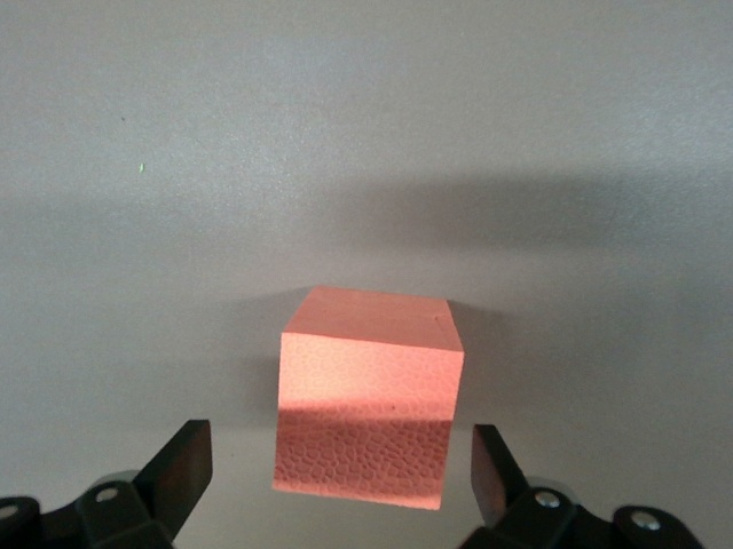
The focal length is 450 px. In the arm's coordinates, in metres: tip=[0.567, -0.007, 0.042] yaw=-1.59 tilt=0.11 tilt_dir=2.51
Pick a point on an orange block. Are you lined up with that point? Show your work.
Orange block: at (370, 396)
Going straight down, the gripper lands at: (342, 446)
Error right in the image ≈ 0.012 m
Error up in the image ≈ 0.026 m
Image right, in the arm's axes = (cos(yaw), sin(yaw)) = (cos(-1.59), sin(-1.59)) = (-0.019, -1.000)
Image up, in the arm's axes = (-sin(yaw), cos(yaw)) = (1.000, -0.019)
Move = error right × image right + error up × image up = 0.012 × (-0.019, -1.000) + 0.026 × (1.000, -0.019) = (0.026, -0.012) m
Goal = tip + move = (0.567, -0.007) + (0.026, -0.012) = (0.593, -0.019) m
Distance to move = √(0.026² + (-0.012)²) = 0.029 m
Lined up (within 0.02 m)? 0.029 ≥ 0.02, so no
